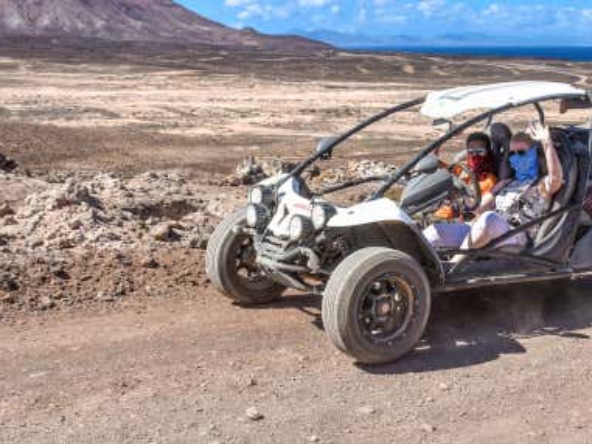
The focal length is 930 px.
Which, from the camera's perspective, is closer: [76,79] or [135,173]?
[135,173]

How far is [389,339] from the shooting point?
6.25 m

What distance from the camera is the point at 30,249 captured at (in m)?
9.07

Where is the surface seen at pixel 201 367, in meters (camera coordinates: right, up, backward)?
(-0.63, -0.96, -6.25)

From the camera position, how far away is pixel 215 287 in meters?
7.78

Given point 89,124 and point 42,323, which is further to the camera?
point 89,124

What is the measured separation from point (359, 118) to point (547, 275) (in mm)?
24752

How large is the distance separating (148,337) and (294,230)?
4.52 feet

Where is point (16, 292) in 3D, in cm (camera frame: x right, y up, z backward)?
(-227, -58, -779)

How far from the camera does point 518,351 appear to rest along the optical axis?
21.4 ft

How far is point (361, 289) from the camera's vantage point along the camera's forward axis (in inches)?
237

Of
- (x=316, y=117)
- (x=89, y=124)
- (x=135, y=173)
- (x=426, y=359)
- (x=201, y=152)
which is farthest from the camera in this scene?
(x=316, y=117)

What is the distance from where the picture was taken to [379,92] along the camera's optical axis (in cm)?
4666

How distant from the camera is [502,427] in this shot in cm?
533

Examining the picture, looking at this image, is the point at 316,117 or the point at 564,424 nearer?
the point at 564,424

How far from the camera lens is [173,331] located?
7018 millimetres

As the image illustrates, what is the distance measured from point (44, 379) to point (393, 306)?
2307mm

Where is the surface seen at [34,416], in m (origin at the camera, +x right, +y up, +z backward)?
(-1.49, -1.12, -5.47)

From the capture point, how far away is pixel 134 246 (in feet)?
30.9

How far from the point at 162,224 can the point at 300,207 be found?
3.65 meters

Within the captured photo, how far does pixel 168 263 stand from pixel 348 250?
2697 millimetres

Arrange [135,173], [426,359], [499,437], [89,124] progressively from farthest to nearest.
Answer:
[89,124], [135,173], [426,359], [499,437]

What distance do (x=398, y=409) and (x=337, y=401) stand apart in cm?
38
